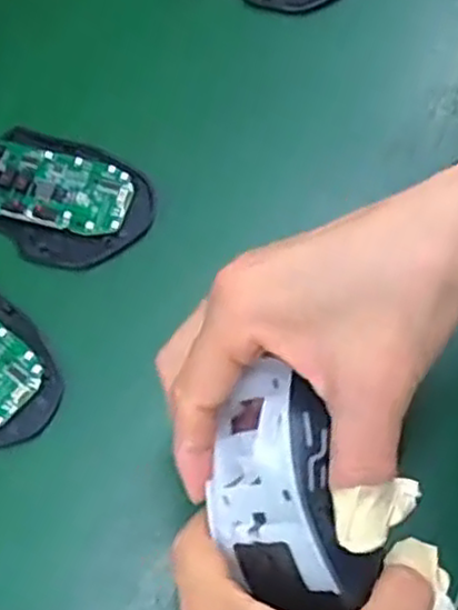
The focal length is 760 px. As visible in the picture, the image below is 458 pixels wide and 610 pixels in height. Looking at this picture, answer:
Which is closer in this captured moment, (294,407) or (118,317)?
(294,407)

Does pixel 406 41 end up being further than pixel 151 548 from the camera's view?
Yes

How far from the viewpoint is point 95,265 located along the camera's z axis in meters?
0.40

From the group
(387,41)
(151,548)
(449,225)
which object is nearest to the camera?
(449,225)

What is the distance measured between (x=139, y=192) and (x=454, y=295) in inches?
8.90

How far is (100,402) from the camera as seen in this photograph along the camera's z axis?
376mm

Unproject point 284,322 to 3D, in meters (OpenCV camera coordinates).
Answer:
(0.017, 0.006, 0.242)

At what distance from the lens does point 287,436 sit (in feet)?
0.83

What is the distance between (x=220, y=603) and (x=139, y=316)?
0.612 feet

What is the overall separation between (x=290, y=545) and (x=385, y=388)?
0.200 feet

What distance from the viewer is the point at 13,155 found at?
424mm

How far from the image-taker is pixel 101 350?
384mm

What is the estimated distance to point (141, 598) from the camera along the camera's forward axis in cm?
33.2

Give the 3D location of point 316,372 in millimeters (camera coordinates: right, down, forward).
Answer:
(28, 22, 245)

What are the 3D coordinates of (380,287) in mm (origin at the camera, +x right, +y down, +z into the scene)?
(45, -5, 232)

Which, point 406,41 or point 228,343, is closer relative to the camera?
point 228,343

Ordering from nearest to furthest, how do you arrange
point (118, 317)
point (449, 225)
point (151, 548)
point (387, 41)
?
point (449, 225) → point (151, 548) → point (118, 317) → point (387, 41)

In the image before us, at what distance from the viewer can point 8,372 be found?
1.205 ft

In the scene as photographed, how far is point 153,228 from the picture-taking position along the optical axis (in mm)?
418

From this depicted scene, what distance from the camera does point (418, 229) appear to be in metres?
0.24

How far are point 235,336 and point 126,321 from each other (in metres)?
0.15

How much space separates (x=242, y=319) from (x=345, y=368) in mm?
36
